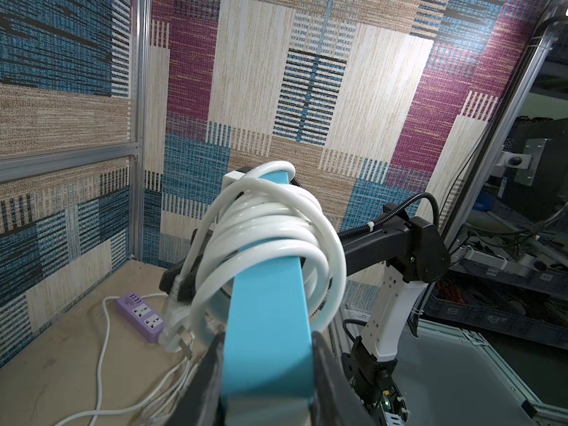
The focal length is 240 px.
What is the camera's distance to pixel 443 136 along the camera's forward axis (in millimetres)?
726

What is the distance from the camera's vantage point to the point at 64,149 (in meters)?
0.49

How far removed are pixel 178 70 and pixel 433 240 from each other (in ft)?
2.44

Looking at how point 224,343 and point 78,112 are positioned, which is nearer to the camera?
point 224,343

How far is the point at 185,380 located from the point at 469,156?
3.099ft

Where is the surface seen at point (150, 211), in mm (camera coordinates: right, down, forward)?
(-469, -7, 804)

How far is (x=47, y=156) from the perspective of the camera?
1.407ft

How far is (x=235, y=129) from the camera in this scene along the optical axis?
708mm

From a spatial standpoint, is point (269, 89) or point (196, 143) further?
point (196, 143)

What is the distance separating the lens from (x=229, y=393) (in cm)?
7.5

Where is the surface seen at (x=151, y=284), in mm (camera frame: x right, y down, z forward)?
(-424, 212, 737)

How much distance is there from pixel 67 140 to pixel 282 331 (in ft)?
2.18

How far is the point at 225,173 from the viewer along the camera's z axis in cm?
75.3

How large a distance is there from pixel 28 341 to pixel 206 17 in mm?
857

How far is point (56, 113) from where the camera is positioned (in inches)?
18.04

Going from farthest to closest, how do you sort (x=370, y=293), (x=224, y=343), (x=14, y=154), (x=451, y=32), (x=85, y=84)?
(x=370, y=293)
(x=451, y=32)
(x=85, y=84)
(x=14, y=154)
(x=224, y=343)

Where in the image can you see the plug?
(176, 328)

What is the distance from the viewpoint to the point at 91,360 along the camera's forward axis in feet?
1.63
